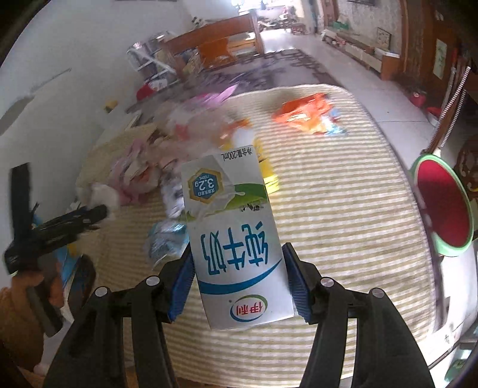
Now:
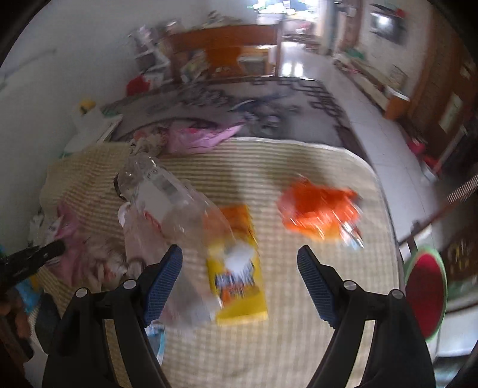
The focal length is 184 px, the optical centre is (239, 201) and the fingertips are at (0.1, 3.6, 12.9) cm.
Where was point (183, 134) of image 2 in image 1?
[195, 100]
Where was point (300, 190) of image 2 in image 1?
[285, 106]
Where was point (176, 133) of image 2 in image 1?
[190, 100]
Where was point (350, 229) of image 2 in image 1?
[328, 118]
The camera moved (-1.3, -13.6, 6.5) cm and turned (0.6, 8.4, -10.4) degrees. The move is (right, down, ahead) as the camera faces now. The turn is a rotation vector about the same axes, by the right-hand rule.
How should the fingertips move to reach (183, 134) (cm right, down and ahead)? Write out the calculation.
In image 1: (195, 100)
Lens distortion: too large to triangulate
Depth by eye: about 29.6 cm
Right of the camera: about -9.8 cm
Down from the camera: about -11.7 cm
From the fingertips = (right, down, depth) - fingertips = (-9.8, -11.7, 29.6) - (0.1, 3.6, 12.9) = (-9.9, -15.3, 16.7) cm
Between the fingers? no
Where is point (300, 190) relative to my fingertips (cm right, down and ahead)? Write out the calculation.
In image 1: (285, 106)
Lens distortion: too large to triangulate
Depth by eye: about 23.1 cm
Right of the camera: about 8.0 cm
Down from the camera: about -1.4 cm
From the fingertips = (right, down, depth) - fingertips = (8.0, -1.4, 23.1) - (0.1, 3.6, 12.9) = (7.9, -5.0, 10.2) cm
Between the fingers? no
